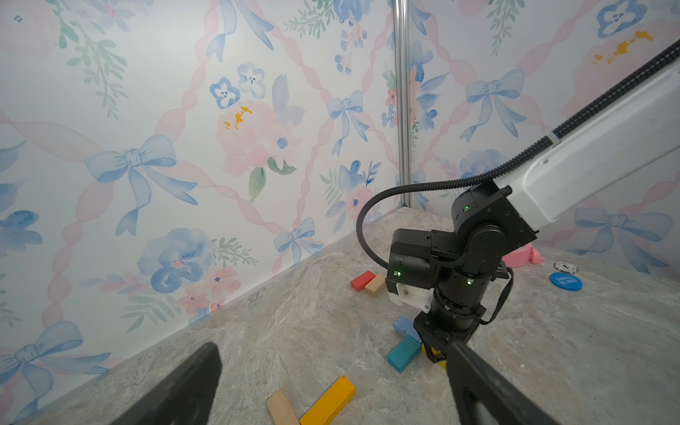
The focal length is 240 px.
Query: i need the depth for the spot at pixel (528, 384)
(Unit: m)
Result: approx. 0.354 metres
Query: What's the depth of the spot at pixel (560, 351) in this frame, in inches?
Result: approx. 15.2 inches
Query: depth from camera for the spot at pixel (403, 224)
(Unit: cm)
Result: approx. 83.7 centimetres
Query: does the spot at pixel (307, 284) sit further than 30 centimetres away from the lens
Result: yes
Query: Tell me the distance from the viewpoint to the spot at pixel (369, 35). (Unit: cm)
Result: approx. 74.2 centimetres
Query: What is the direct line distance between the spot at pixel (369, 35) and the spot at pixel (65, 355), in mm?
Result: approx. 1050 millimetres
